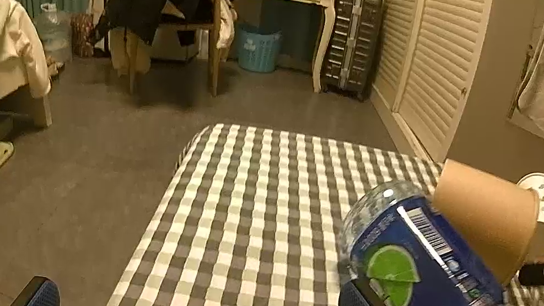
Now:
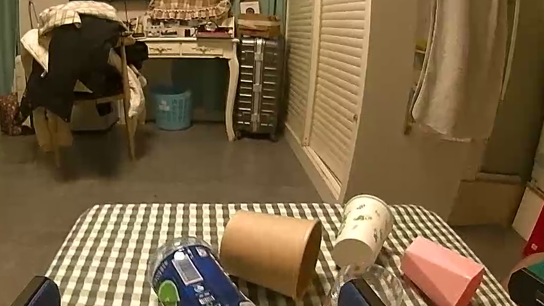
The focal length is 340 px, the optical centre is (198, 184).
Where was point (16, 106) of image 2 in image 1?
[90, 27]
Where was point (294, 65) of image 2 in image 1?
[390, 26]
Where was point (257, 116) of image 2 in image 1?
[347, 72]
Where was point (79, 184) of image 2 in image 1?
[154, 112]
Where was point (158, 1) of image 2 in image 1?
out of view
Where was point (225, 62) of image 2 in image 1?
[321, 9]
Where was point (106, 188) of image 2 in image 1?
[183, 120]
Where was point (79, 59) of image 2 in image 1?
out of view
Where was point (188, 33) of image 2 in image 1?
out of view
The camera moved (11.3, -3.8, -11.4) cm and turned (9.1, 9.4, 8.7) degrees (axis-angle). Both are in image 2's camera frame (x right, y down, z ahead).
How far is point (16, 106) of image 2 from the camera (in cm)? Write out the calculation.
Same point in image 1: (90, 27)
Lens distortion: too large to triangulate
Depth ≈ 235.5 cm
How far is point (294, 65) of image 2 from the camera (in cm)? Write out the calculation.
Same point in image 1: (390, 26)
Lens distortion: too large to triangulate
Depth ≈ 212.8 cm
